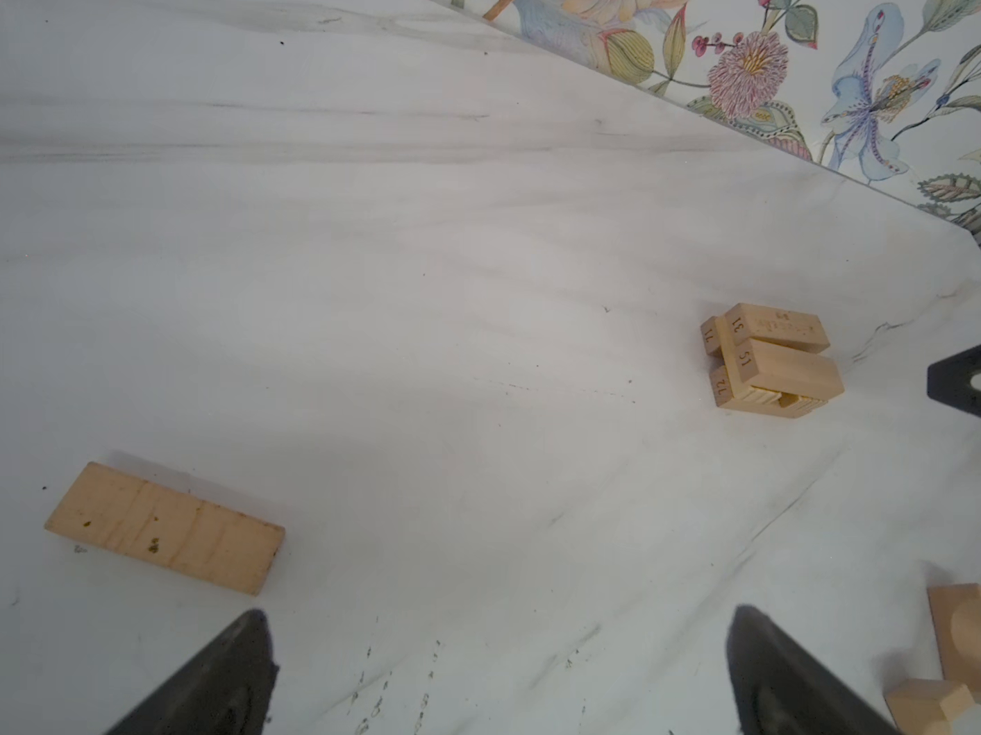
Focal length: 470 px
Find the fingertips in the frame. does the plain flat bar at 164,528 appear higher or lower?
Higher.
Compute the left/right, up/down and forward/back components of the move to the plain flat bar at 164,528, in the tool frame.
Left by 12.7 cm, down by 4.2 cm and forward by 7.3 cm.
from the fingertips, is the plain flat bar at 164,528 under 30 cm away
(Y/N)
Y.
